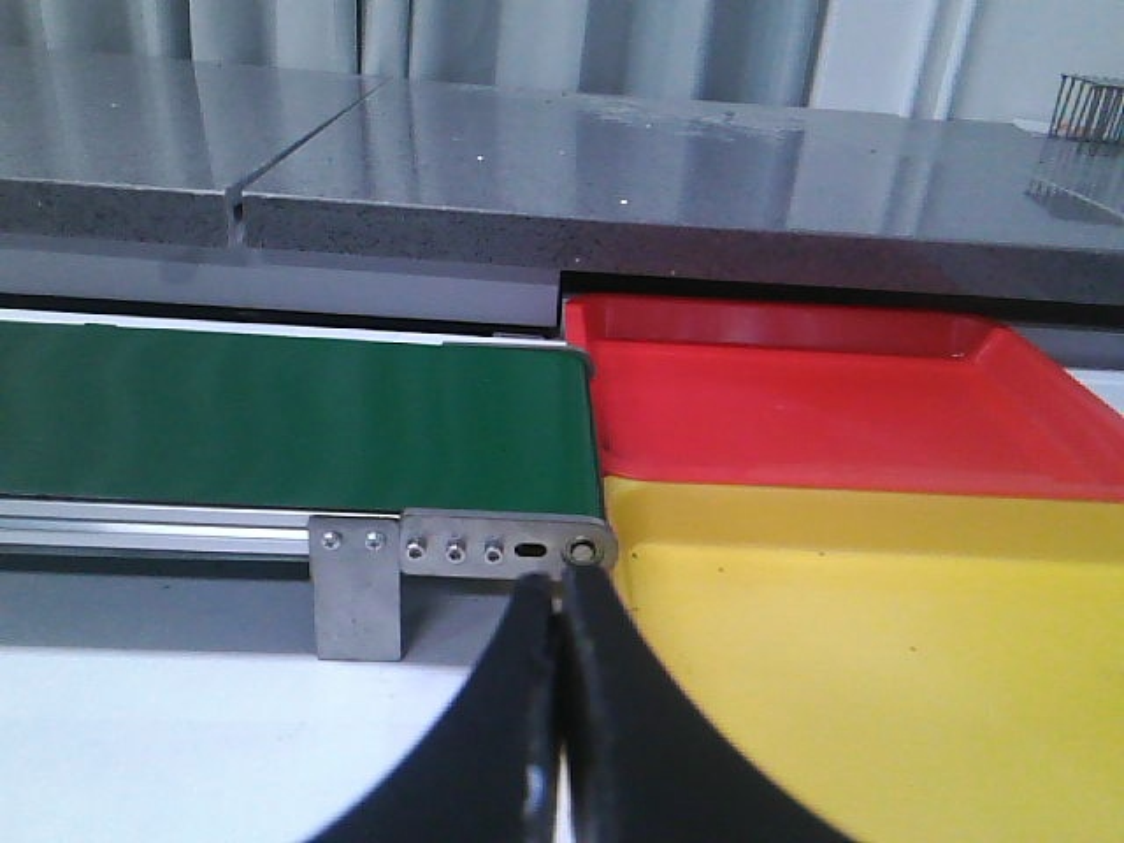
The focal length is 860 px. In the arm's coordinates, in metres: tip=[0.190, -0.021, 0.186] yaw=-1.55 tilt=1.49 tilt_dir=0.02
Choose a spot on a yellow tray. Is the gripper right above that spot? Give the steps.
Yellow tray: at (907, 654)
Going straight down, the gripper lands: below the image
Error right in the image ≈ 0.145 m
Error up in the image ≈ 0.195 m
Image right, in the arm's axes = (cos(yaw), sin(yaw)) = (cos(-1.55), sin(-1.55)) = (0.021, -1.000)
Image up, in the arm's axes = (-sin(yaw), cos(yaw)) = (1.000, 0.021)
Move = error right × image right + error up × image up = 0.145 × (0.021, -1.000) + 0.195 × (1.000, 0.021) = (0.198, -0.141) m
Target = tip + move = (0.190, -0.021) + (0.198, -0.141) = (0.388, -0.162) m
Distance to move = √(0.198² + (-0.141)²) = 0.243 m
Lined up (within 0.02 m)? 0.243 ≥ 0.02, so no
